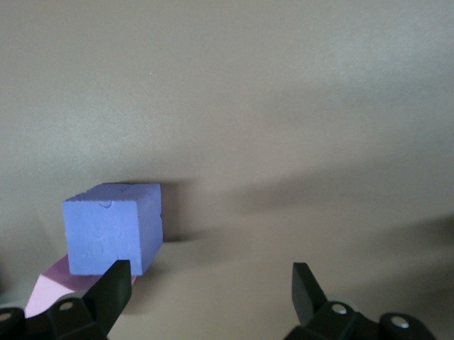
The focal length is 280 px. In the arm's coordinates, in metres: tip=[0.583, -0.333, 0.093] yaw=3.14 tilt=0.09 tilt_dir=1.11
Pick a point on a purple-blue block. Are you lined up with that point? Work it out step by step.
Purple-blue block: at (112, 219)
Where the gripper would land: (222, 220)
Error right in the image ≈ -0.079 m
Error up in the image ≈ 0.022 m
Image right, in the arm's axes = (cos(yaw), sin(yaw)) = (cos(3.14), sin(3.14)) = (-1.000, 0.002)
Image up, in the arm's axes = (-sin(yaw), cos(yaw)) = (-0.002, -1.000)
Move = error right × image right + error up × image up = -0.079 × (-1.000, 0.002) + 0.022 × (-0.002, -1.000) = (0.079, -0.022) m
Target = tip + move = (0.583, -0.333) + (0.079, -0.022) = (0.662, -0.355) m
Distance to move = √(0.079² + (-0.022)²) = 0.082 m
Lined up (within 0.02 m)? 0.082 ≥ 0.02, so no
